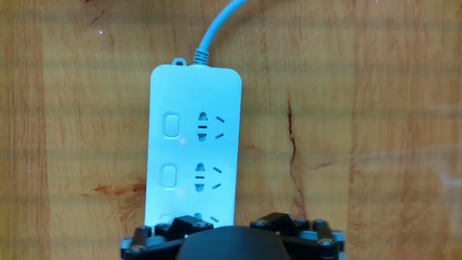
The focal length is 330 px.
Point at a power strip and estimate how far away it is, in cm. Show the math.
Position in the image: (195, 113)
Opposite edges: (149, 141), (237, 145)
Apparent size = sqrt((237 - 149)**2 + (145 - 141)**2) = 88 px
Physical size ~ 7.2 cm
Depth = focal length * physical size / apparent size = 330 * 7.2 / 88 = 27.0 cm
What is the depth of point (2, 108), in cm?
28.3
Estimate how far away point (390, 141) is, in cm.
30.6
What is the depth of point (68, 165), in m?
0.29
